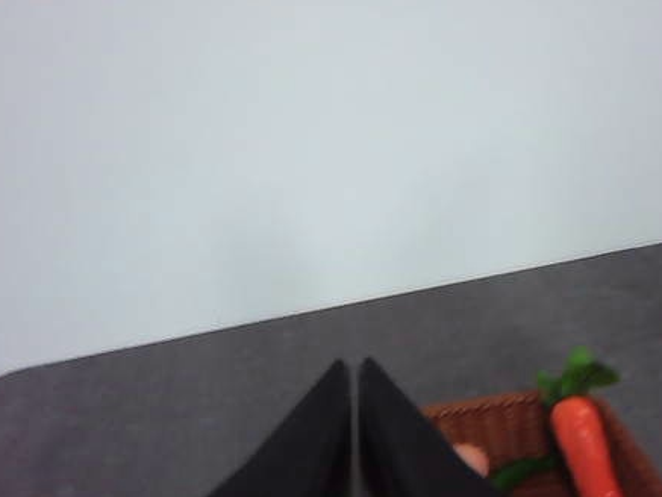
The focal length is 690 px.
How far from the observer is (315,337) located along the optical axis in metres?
0.839

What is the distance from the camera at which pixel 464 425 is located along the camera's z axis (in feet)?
2.022

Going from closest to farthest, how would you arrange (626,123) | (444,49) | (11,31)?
(11,31)
(444,49)
(626,123)

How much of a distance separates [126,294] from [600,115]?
61.7 centimetres

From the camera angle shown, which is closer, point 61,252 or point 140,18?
point 140,18

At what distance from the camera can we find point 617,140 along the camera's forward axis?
2.806 feet

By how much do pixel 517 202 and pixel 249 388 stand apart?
40.3cm

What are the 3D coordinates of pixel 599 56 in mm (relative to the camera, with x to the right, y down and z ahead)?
(320, -229, 803)

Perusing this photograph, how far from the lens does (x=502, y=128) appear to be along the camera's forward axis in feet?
2.693

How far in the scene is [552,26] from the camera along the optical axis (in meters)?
0.778

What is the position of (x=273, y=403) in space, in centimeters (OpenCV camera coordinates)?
(-6.1, 16.5, 74.4)

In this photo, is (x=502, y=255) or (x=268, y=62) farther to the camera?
(x=502, y=255)

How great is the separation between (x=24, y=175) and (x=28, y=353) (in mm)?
225

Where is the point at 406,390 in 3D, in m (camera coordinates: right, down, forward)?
(0.081, 0.150, 0.737)

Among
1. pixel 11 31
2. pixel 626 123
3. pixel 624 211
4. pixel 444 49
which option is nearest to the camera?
pixel 11 31

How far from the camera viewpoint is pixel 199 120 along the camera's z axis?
0.759m

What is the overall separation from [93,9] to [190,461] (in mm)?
461

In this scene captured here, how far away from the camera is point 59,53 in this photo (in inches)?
28.00

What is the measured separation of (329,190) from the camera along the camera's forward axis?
32.24 inches

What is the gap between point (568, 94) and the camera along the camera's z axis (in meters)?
0.816

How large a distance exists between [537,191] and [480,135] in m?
0.114

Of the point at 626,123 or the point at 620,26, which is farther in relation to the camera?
the point at 626,123

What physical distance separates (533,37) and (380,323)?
38.5cm
